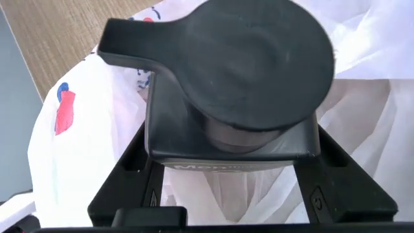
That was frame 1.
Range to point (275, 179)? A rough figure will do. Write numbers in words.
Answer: one hundred eighty-seven millimetres
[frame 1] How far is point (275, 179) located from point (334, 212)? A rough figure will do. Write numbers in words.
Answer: one hundred twenty millimetres
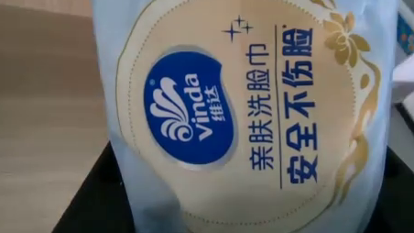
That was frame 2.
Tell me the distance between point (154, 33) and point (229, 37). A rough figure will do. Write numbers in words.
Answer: fifteen millimetres
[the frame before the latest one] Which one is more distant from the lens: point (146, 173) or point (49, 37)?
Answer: point (49, 37)
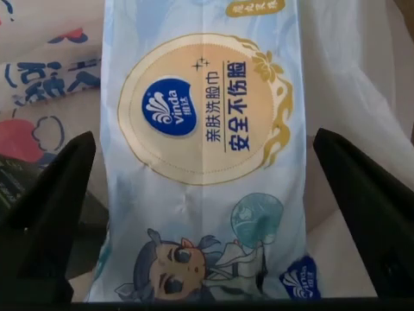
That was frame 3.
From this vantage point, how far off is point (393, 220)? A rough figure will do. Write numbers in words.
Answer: seventy-seven millimetres
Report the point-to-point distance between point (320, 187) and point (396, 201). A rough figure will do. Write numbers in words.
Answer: ninety millimetres
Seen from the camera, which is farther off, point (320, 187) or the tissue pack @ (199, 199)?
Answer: point (320, 187)
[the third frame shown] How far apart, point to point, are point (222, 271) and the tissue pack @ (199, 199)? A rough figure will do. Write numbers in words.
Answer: twenty-three millimetres
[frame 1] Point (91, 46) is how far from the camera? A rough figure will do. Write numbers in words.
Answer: two hundred thirty-one millimetres
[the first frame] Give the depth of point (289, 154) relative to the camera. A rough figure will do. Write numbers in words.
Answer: seventy-six millimetres
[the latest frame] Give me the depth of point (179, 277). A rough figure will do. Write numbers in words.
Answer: eighty-eight millimetres
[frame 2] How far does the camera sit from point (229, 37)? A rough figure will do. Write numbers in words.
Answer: fifty-nine millimetres
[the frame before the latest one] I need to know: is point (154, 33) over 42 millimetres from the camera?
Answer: yes
